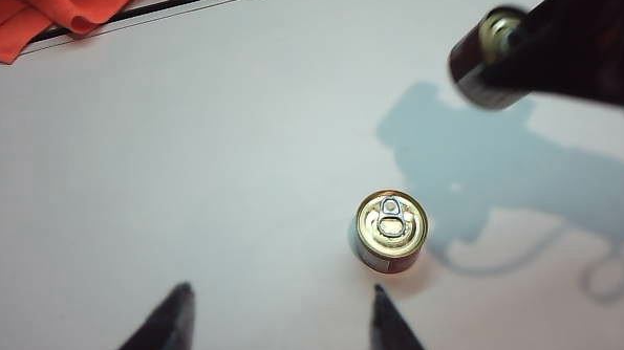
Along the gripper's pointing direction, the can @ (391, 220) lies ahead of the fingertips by 21 centimeters.
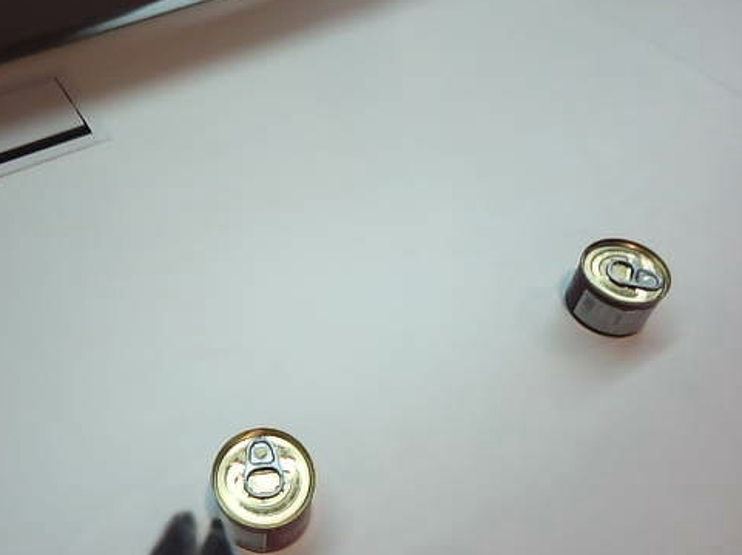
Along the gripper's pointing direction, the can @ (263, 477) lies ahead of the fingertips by 20 centimeters.
